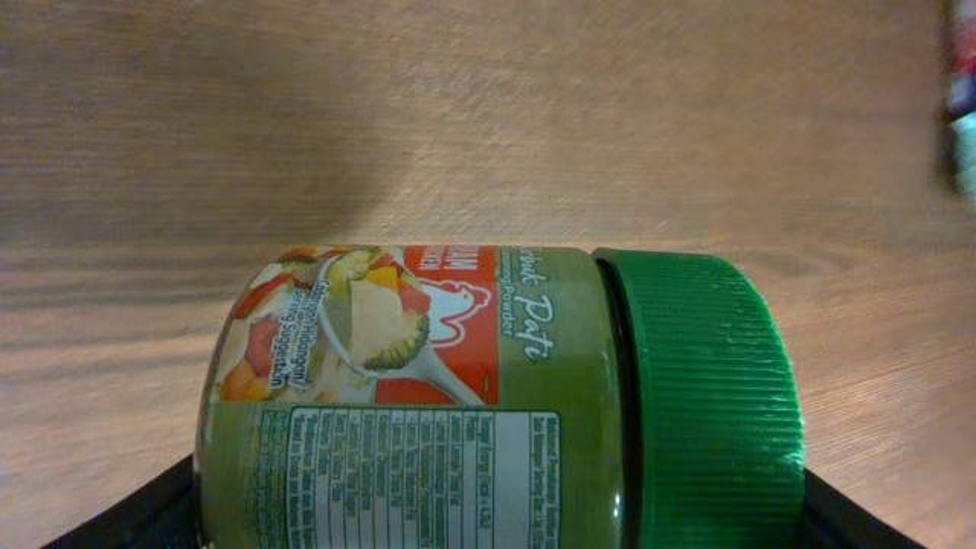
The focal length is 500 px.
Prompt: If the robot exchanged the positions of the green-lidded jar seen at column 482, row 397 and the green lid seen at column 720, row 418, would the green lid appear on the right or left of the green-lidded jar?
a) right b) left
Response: b

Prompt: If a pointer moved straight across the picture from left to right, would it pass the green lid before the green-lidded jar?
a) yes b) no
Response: b

